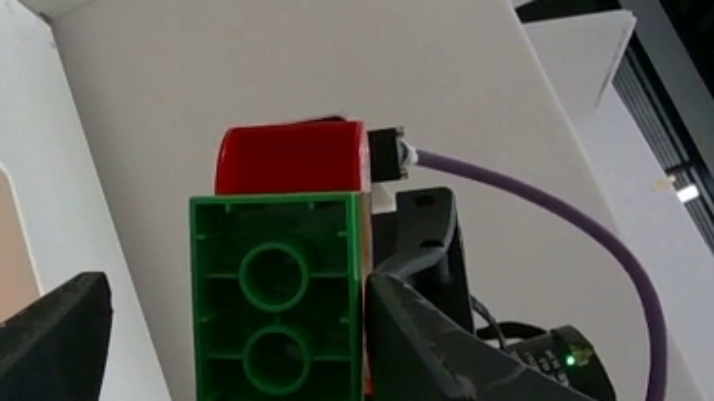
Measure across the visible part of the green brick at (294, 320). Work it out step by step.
Actual span: about 3.2 cm
Edge pixels: (194, 324), (361, 318)
Span in pixels = sqrt((361 - 194)^2 + (324 - 318)^2) = 167 px
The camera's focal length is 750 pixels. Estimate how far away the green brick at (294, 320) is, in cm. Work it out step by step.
Distance from the camera = focal length * actual span / span in pixels = 750 * 3.2 / 167 = 14.4 cm
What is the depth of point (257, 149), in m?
0.17
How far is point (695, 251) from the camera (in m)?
1.86
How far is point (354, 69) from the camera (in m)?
0.90
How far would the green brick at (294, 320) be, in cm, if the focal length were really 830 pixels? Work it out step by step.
Distance from the camera = focal length * actual span / span in pixels = 830 * 3.2 / 167 = 15.9 cm
